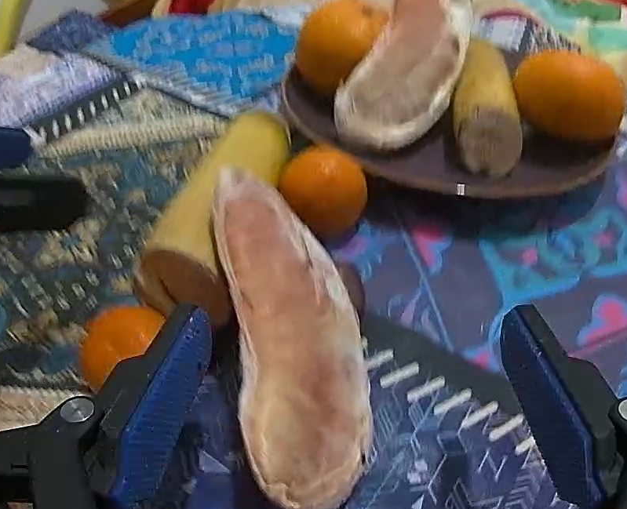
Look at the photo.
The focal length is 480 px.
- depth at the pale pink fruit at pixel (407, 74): 22.5 centimetres
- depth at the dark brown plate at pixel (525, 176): 21.8 centimetres
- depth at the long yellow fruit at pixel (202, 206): 15.8 centimetres
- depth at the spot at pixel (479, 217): 21.3 centimetres
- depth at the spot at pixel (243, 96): 29.4 centimetres
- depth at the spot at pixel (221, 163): 17.8 centimetres
